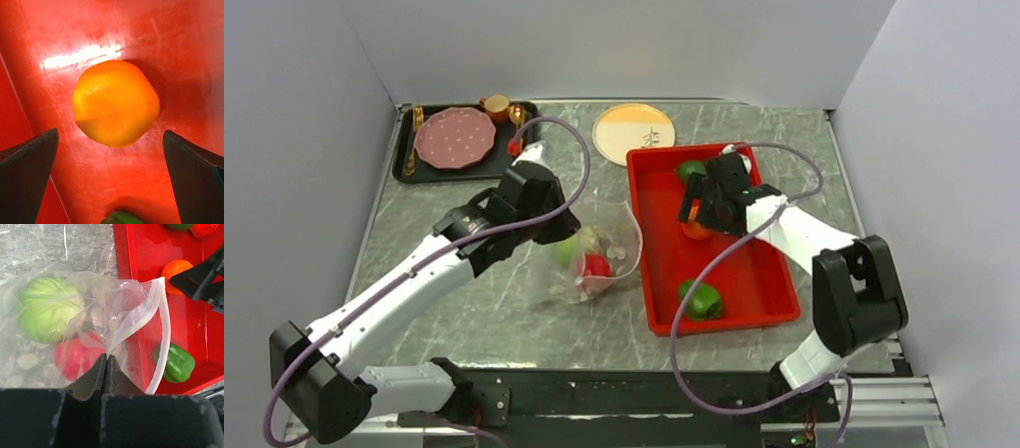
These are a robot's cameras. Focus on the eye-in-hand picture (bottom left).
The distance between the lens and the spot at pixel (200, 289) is 29 centimetres.
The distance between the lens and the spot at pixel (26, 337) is 31 centimetres.
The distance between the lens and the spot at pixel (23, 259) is 29 centimetres.
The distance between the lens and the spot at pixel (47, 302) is 24 centimetres.
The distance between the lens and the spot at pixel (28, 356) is 31 centimetres.
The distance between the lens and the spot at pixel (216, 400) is 55 centimetres.
